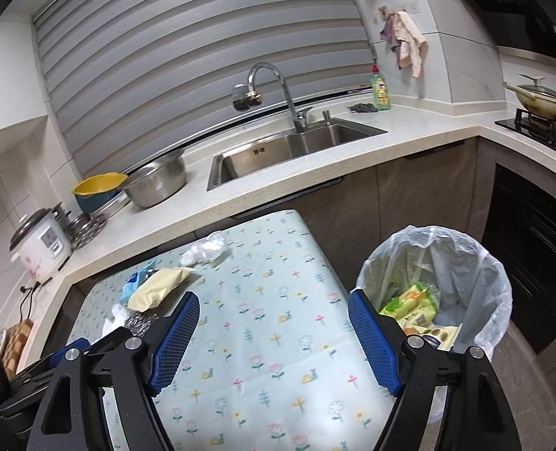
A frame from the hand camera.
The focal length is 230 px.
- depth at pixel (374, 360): 7.7cm
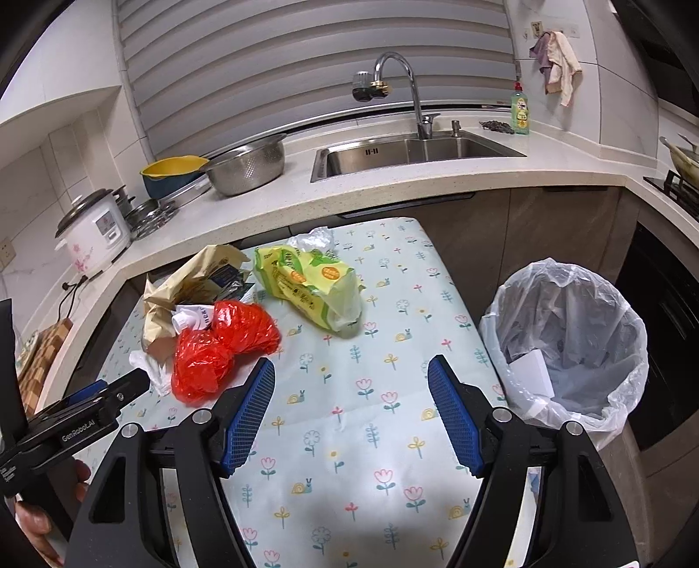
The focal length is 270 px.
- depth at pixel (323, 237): 43.0cm
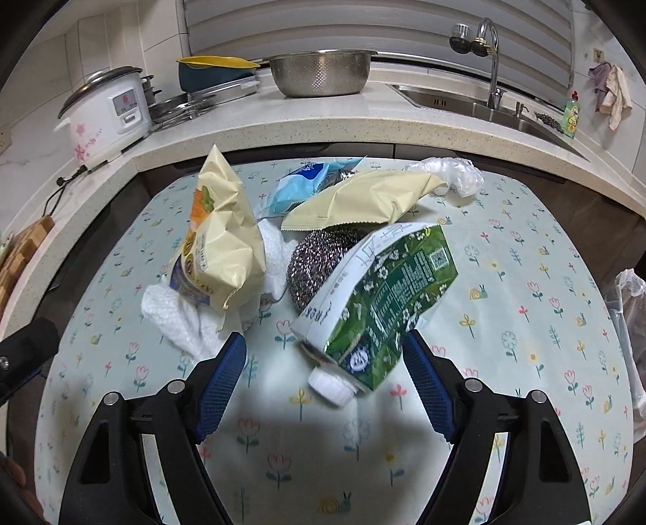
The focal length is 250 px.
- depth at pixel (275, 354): 16.8cm
